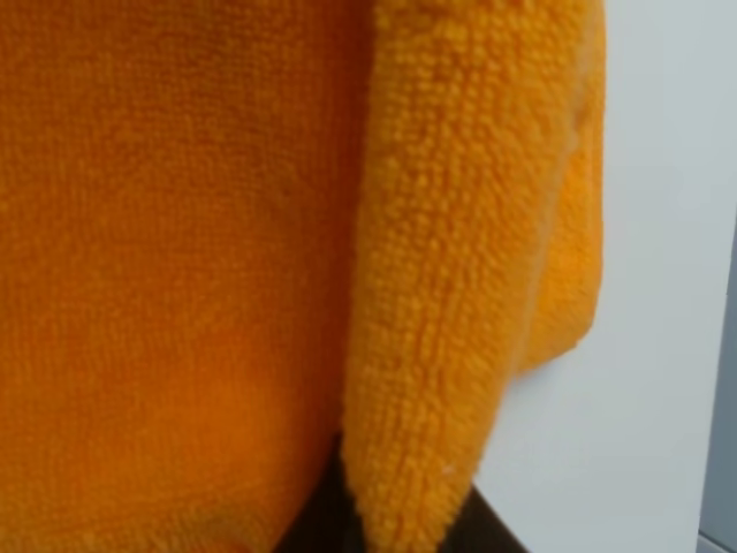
> Taking depth into account, what's the distance between the spot at pixel (522,476) and the spot at pixel (575,449), in cm?
~2.6 centimeters
> depth of the spot at pixel (597,372)
In cm, please.
It's roughly 23.9 centimeters from the lens.
> What's the depth of the spot at pixel (643,245) in this frame, in cm?
Its depth is about 23.1 centimeters.
> Find the real distance, not the image one, between the spot at pixel (643,245) and the spot at pixel (597,372). In cm, please.
It comes to 4.5 centimeters.
